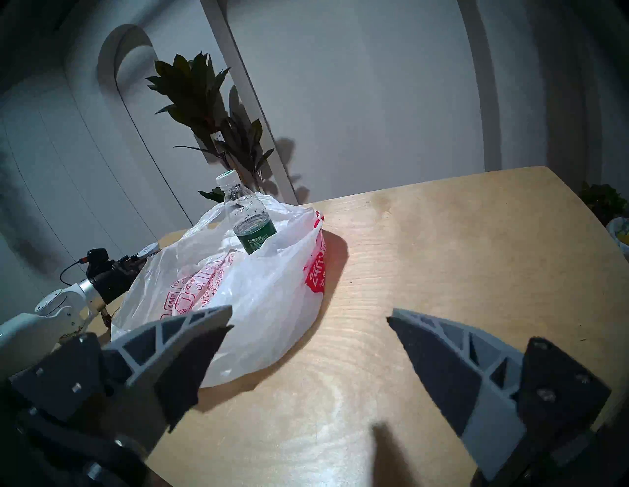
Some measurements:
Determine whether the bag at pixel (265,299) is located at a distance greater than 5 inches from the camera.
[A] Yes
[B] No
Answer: [A] Yes
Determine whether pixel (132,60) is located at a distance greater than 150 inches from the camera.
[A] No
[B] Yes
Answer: [A] No
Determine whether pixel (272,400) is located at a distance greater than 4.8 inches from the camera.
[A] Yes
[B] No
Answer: [A] Yes
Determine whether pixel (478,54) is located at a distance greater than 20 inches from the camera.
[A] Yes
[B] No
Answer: [A] Yes
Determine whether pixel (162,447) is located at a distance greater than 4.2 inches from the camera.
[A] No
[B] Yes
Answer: [B] Yes
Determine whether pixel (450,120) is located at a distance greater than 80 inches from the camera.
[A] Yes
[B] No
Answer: [B] No
